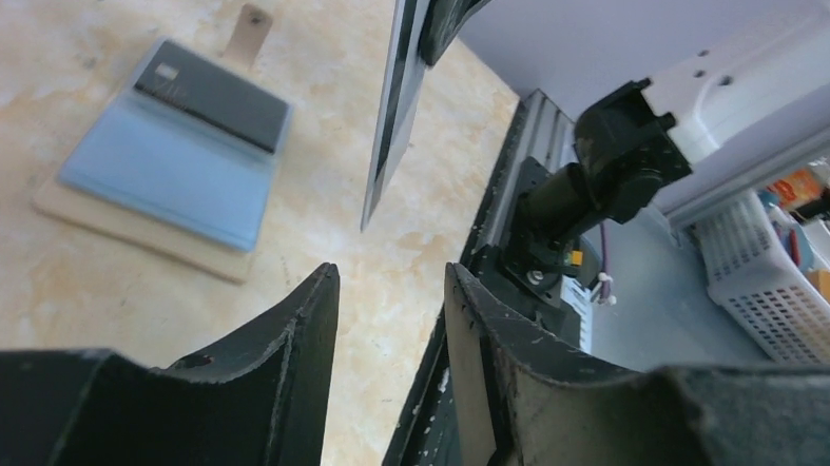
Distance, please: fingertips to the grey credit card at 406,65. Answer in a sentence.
Distance is 6.5 cm.
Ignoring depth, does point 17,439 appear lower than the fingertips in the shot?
Yes.
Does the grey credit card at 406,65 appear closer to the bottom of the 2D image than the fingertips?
No.
